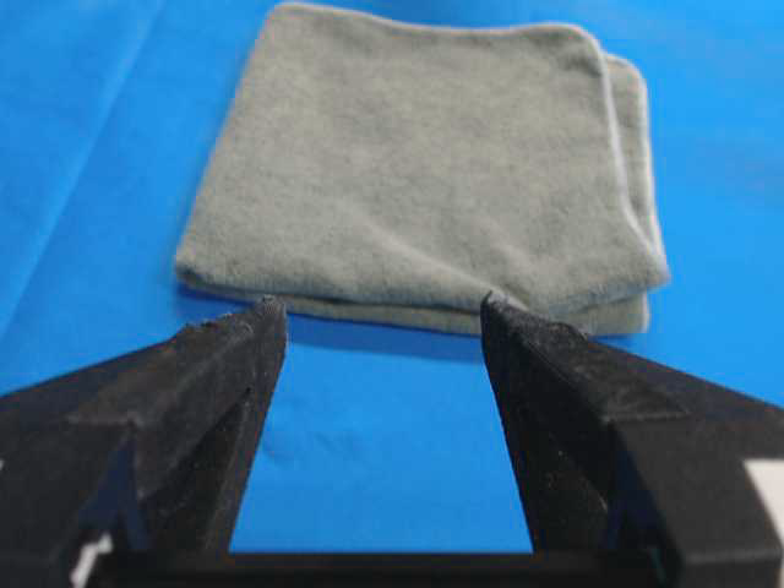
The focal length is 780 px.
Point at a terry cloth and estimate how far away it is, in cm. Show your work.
Position in the image: (404, 170)
Opposite edges: (213, 154), (628, 187)
Span in the image = sqrt((628 - 213)**2 + (187 - 154)**2) = 416 px
Actual span ~ 22.9 cm
Distance = focal length * actual span / span in the image = 780 * 22.9 / 416 = 42.9 cm
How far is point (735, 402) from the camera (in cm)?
9.9
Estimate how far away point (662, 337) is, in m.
0.398
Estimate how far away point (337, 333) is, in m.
0.385
